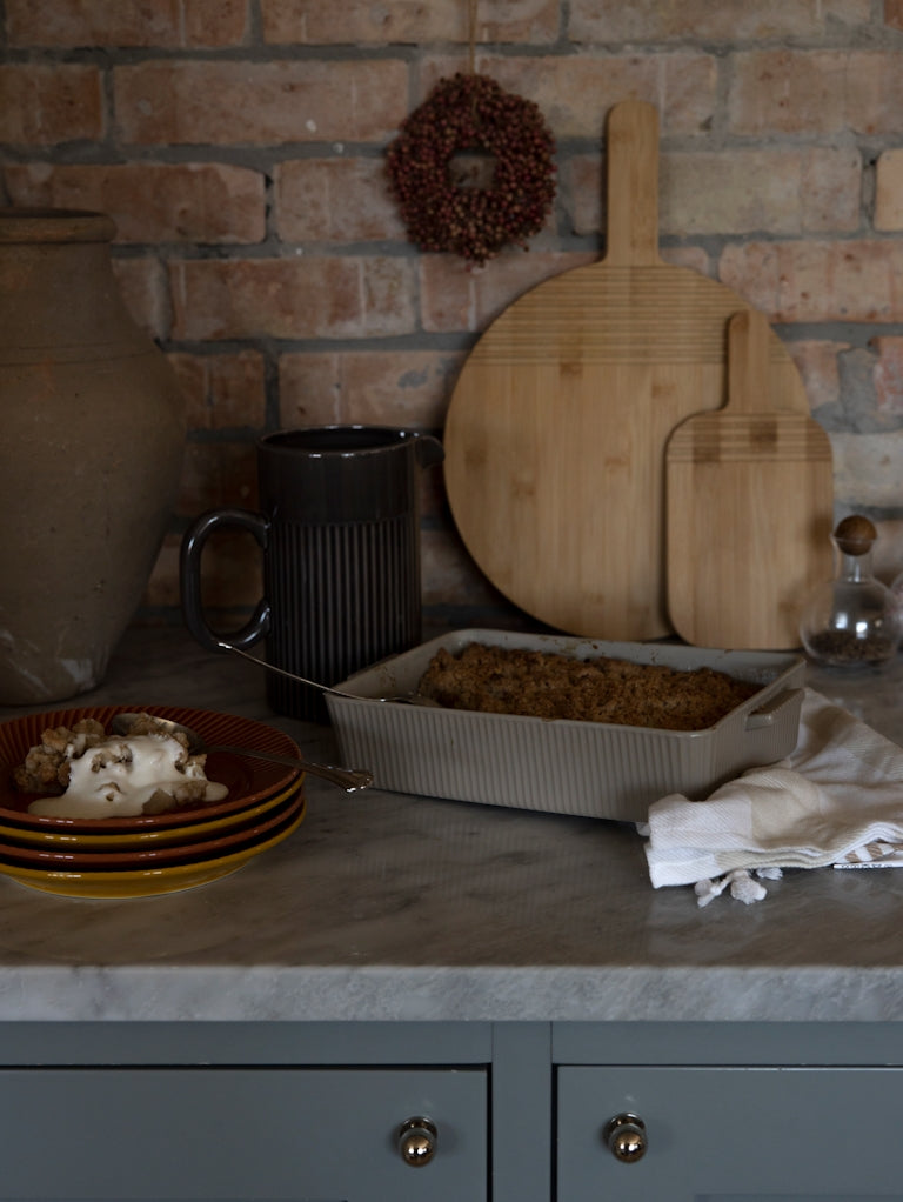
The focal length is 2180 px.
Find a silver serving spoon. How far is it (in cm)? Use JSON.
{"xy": [305, 765], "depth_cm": 130.1}
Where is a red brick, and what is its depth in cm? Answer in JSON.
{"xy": [601, 88], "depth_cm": 162.0}
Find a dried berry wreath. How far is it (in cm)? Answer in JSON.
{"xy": [474, 206], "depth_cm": 160.8}
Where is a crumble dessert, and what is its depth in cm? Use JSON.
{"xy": [582, 689], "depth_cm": 138.2}
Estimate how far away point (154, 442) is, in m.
1.481
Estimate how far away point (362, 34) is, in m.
1.621
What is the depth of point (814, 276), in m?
1.646
